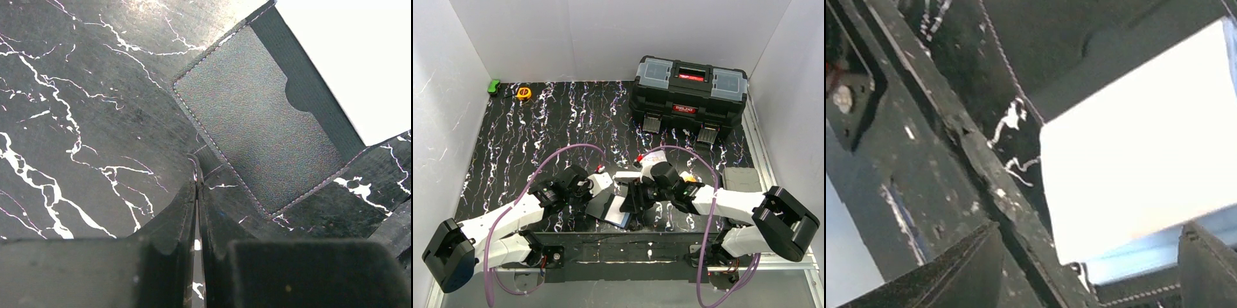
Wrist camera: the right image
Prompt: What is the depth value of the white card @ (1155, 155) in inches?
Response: 6.7 inches

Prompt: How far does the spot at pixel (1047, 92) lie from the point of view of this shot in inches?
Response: 8.7 inches

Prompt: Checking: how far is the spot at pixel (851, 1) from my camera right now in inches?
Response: 14.4 inches

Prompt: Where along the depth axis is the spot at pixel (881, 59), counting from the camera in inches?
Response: 13.8 inches

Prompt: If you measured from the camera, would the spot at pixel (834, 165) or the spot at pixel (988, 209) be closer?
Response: the spot at pixel (988, 209)

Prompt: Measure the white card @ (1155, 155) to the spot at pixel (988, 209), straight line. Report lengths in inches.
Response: 5.4 inches

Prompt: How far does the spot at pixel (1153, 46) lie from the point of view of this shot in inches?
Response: 7.0 inches

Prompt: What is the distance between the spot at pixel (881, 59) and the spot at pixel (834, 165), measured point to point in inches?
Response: 4.1 inches

